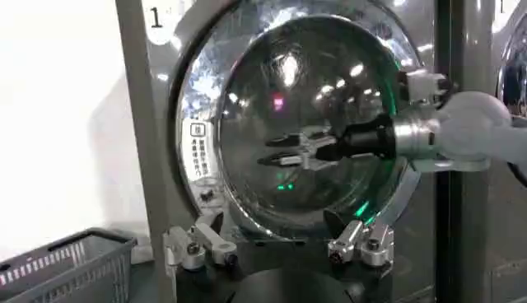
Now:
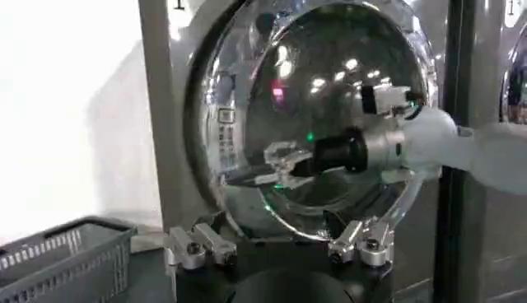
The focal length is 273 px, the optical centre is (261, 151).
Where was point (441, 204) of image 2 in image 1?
[440, 208]
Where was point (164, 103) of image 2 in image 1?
[146, 116]
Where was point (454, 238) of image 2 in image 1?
[455, 242]
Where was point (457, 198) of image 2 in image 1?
[456, 201]
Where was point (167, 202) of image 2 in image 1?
[154, 214]
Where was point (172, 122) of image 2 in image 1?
[155, 134]
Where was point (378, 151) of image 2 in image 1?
moved
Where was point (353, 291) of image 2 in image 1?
on the gripper
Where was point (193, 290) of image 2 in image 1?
on the gripper
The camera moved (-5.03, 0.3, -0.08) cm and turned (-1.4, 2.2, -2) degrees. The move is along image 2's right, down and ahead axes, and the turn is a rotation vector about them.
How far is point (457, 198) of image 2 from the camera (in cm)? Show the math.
Match in image 1: (456, 201)
Lens distortion: small
With the camera's turn undone = (456, 201) rotated by (1.4, -2.2, 2) degrees = (438, 199)
Parallax in x = 438 − 457 = -19 px
Pixels from centre = 438 − 261 = 177 px
Depth = (focal length × move right − pixels from centre × move ahead) ÷ parallax = (273 × (-5.03) − 177 × (-0.08)) ÷ (-19) = (-1373.19 − (-14.16)) ÷ (-19) = -1359.03 ÷ (-19) = 71.5 cm
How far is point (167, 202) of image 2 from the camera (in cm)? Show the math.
Match in image 1: (154, 214)
Lens distortion: small
With the camera's turn undone = (154, 214) rotated by (1.4, -2.2, 2) degrees = (140, 204)
Parallax in x = 140 − 167 = -27 px
Pixels from centre = 140 − 261 = -121 px
Depth = (focal length × move right − pixels from centre × move ahead) ÷ parallax = (273 × (-5.03) − (-121) × (-0.08)) ÷ (-27) = (-1373.19 − 9.68) ÷ (-27) = -1382.87 ÷ (-27) = 51.2 cm
